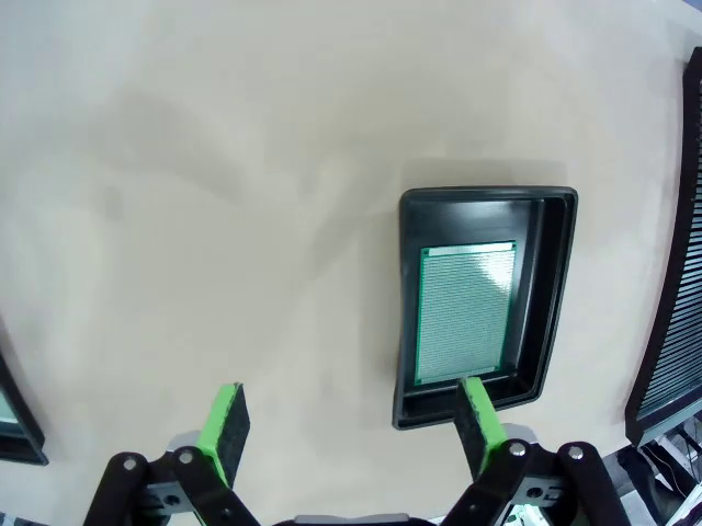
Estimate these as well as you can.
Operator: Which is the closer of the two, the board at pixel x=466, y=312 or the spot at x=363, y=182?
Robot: spot at x=363, y=182
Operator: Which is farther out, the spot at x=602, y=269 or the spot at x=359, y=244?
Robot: spot at x=602, y=269
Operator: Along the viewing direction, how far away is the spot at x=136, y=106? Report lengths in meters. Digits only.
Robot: 0.212
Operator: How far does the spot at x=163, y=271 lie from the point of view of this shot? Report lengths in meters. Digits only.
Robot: 0.253
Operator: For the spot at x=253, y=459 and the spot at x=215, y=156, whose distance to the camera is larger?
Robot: spot at x=253, y=459
